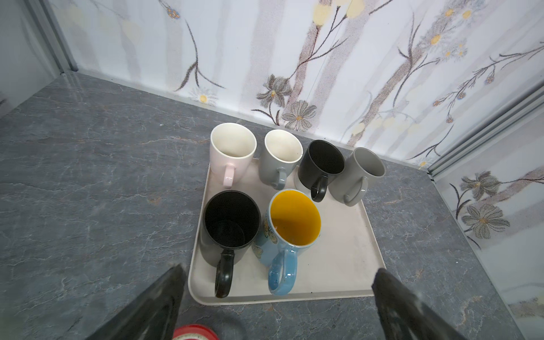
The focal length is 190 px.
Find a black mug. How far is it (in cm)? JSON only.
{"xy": [231, 221], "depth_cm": 33.7}
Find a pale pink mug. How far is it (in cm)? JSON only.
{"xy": [233, 142], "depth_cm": 37.1}
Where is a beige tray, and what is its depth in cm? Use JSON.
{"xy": [339, 266], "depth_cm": 36.8}
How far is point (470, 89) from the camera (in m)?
0.532
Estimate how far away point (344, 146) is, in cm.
62.7
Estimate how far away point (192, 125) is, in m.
0.452
